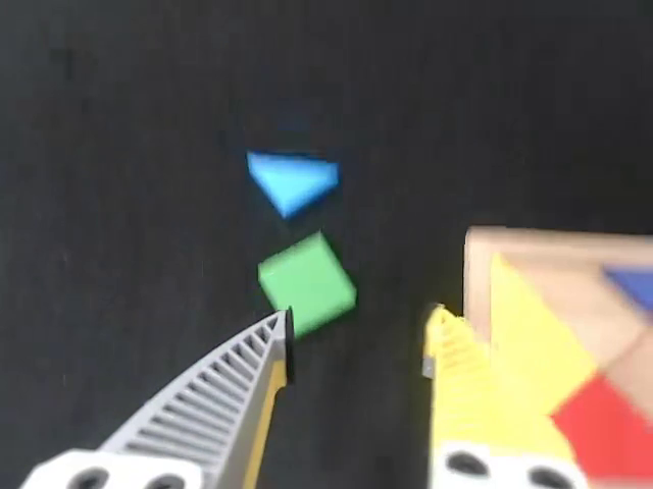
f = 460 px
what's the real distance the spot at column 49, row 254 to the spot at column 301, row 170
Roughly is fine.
0.13 m.
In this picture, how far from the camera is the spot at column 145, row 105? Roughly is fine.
0.24 m.
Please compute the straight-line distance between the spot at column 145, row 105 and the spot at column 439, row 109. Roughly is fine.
0.15 m.
